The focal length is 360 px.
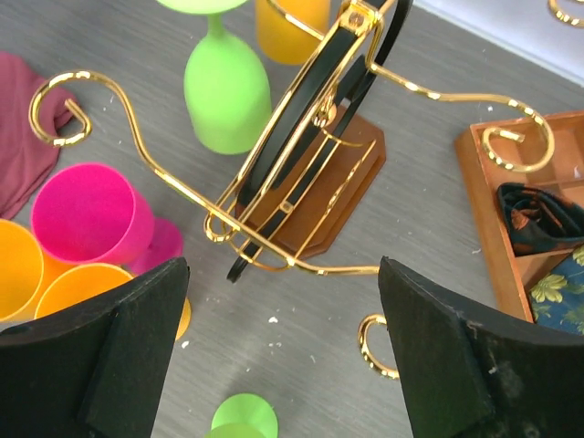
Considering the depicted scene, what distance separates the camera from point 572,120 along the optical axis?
46.9 centimetres

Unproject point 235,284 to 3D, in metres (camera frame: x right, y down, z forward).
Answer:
(-0.062, 0.075, 0.438)

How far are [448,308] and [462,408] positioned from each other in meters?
0.02

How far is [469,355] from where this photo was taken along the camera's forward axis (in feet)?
0.25

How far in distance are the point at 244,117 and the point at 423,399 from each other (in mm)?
269

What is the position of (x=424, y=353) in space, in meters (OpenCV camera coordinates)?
(0.039, 0.037, 0.100)

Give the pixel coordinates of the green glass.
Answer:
(240, 420)

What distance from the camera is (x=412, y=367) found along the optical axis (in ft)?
0.36

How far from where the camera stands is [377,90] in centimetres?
50.7

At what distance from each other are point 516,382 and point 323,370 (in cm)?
38.6

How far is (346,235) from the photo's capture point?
0.46 meters

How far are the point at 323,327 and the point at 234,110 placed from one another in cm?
26.8

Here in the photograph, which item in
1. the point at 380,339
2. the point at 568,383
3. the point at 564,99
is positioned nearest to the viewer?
the point at 568,383

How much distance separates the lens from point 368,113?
49.8 centimetres

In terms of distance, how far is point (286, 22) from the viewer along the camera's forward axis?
0.35 meters

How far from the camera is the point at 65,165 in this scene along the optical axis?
0.47 meters

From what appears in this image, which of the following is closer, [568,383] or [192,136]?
[568,383]

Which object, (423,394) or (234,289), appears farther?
(234,289)
